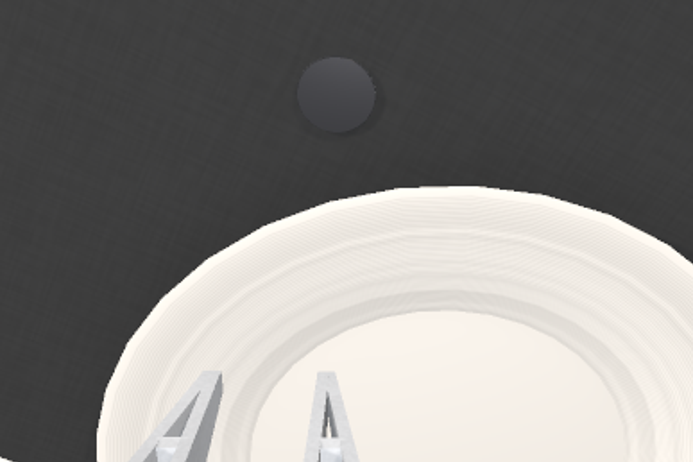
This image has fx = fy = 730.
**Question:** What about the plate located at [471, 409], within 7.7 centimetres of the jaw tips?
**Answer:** No.

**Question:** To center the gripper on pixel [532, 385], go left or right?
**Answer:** Right.

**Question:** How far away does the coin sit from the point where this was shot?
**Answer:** 21.7 centimetres.

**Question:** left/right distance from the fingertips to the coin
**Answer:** Right by 0.5 centimetres.

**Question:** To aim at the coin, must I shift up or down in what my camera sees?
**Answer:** Up.

